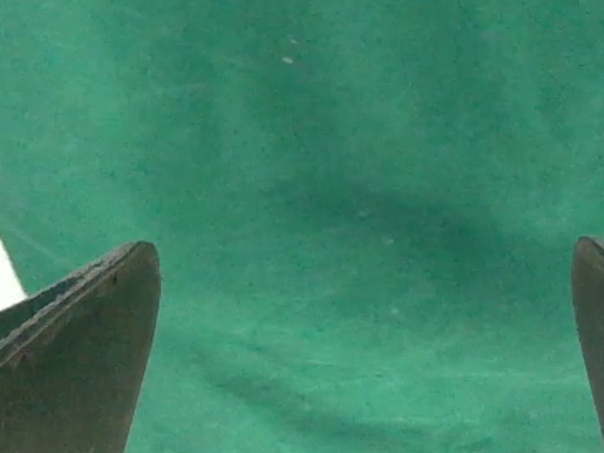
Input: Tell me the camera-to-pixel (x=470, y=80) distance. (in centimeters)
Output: I'd estimate 16.0cm.
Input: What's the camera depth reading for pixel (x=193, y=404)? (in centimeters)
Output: Roughly 23.1cm.
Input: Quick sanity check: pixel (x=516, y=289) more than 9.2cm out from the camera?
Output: yep
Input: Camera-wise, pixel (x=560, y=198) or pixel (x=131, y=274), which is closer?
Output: Should be pixel (x=131, y=274).
